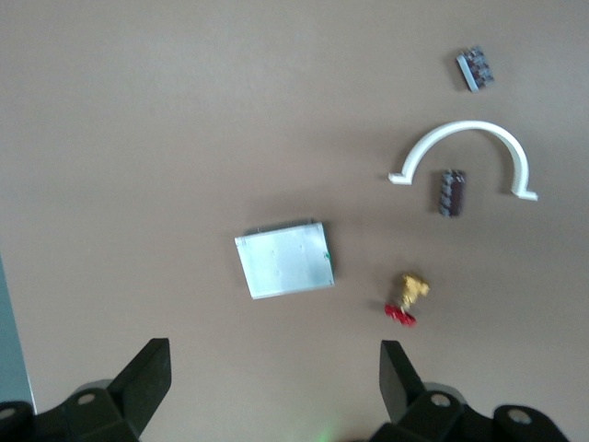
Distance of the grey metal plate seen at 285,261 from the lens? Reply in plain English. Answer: Close to 0.527 metres.
